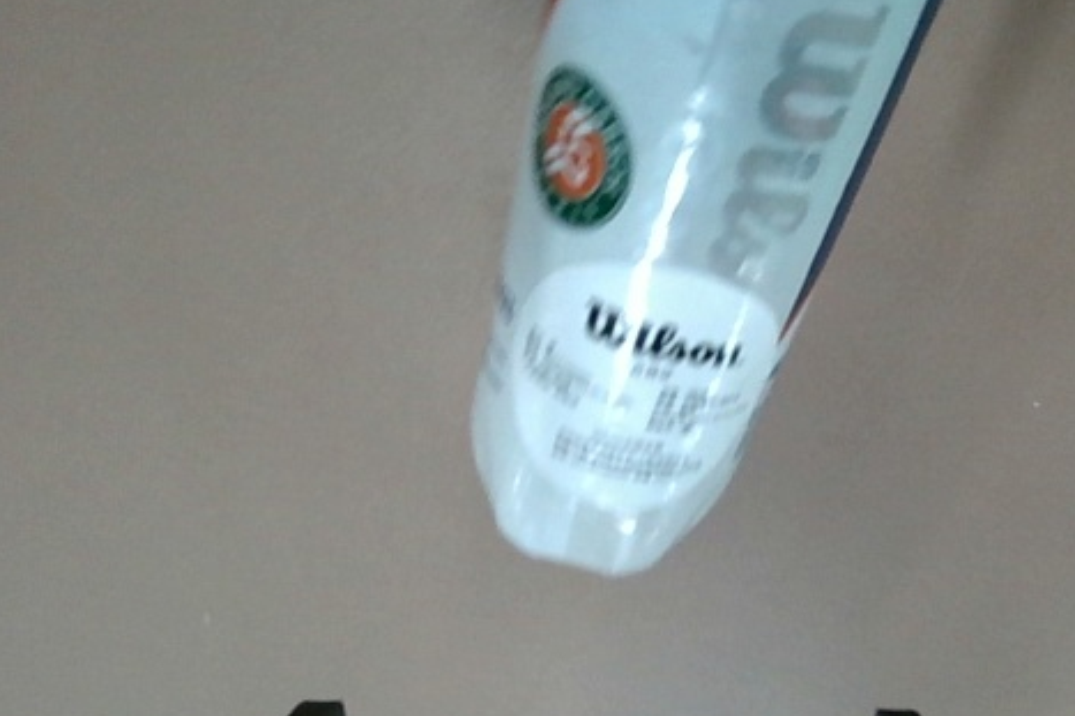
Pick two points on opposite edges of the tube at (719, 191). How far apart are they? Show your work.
True size ≈ 6.6 cm
Opposite edges: (532, 112), (833, 239)
Size in pixels = √((833 − 532)² + (239 − 112)²) = 327 px
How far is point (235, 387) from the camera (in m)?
0.31
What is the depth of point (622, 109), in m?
0.16
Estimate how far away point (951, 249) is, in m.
0.25
